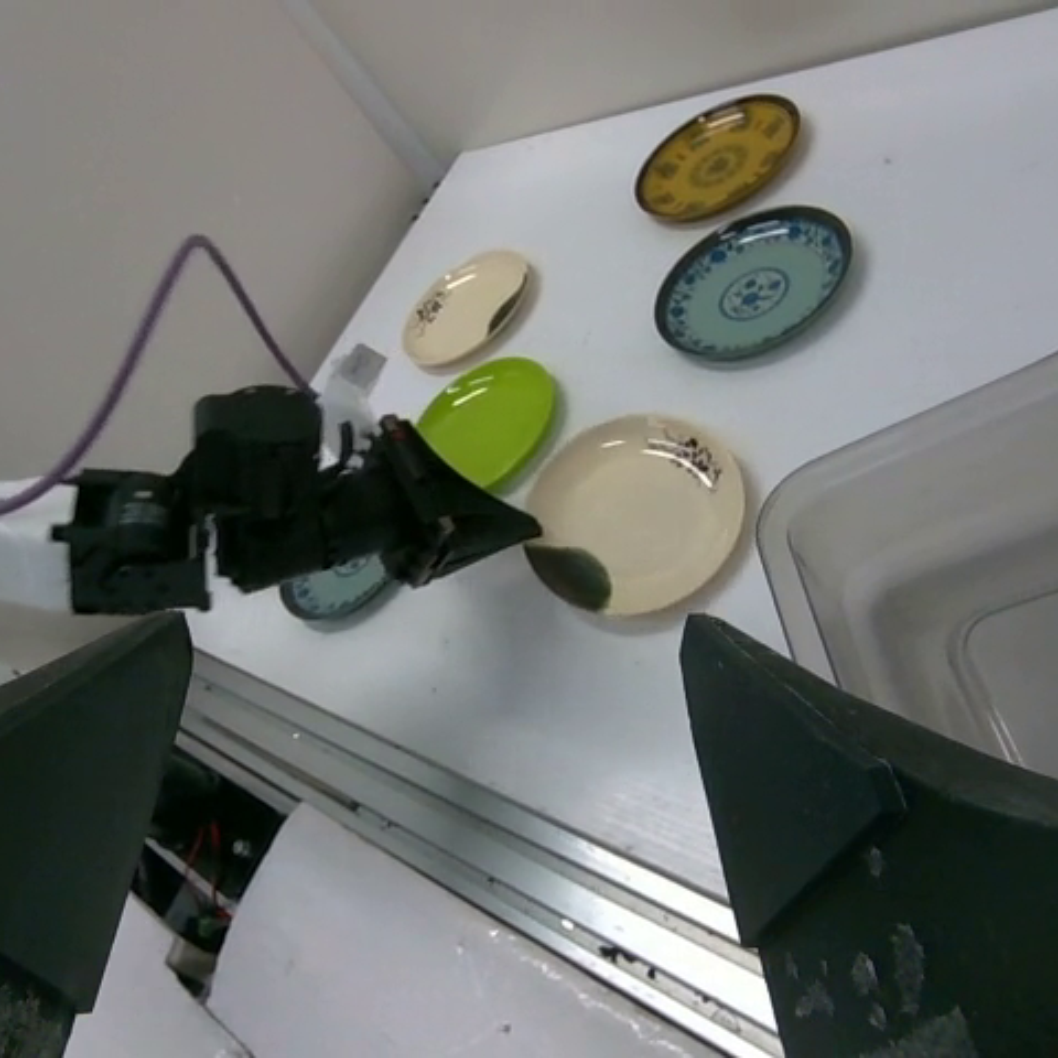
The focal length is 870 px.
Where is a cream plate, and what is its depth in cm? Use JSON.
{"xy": [468, 307], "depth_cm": 88.4}
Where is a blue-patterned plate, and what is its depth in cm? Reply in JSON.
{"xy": [757, 281], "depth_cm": 66.5}
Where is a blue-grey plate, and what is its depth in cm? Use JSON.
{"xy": [336, 594], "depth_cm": 75.0}
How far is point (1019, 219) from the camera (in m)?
0.562
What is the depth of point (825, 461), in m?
0.442
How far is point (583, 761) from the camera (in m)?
0.530
